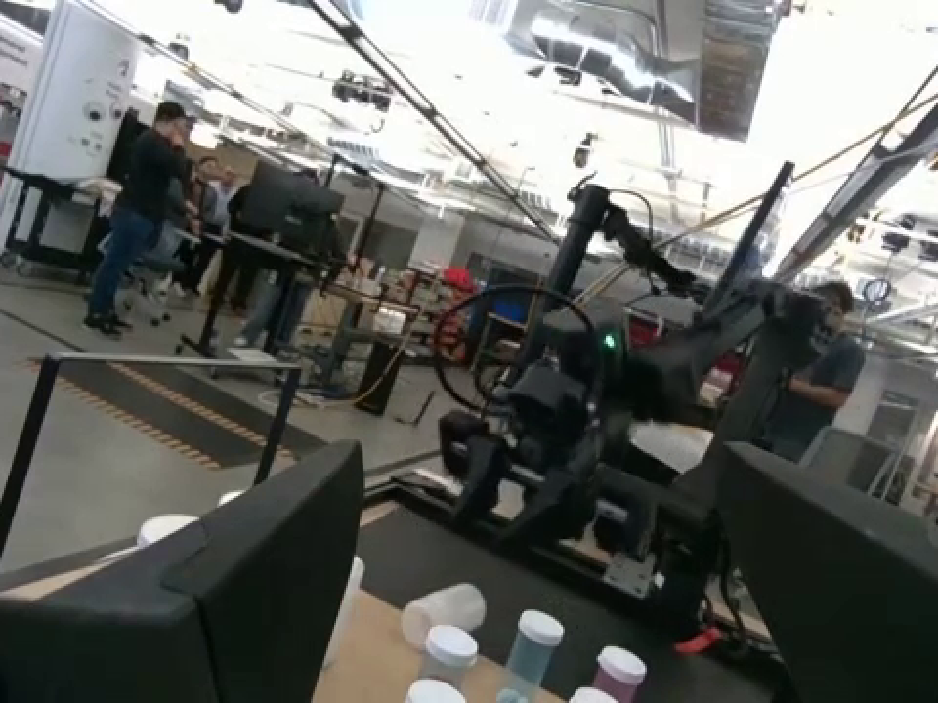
- TCP approach distance the bottle at (448,661) (inches): 6.0
- TCP approach distance the cap at (540,625) (inches): 7.9
- Wrist camera up/down from the gripper axis toward the bottle at (448,661): down
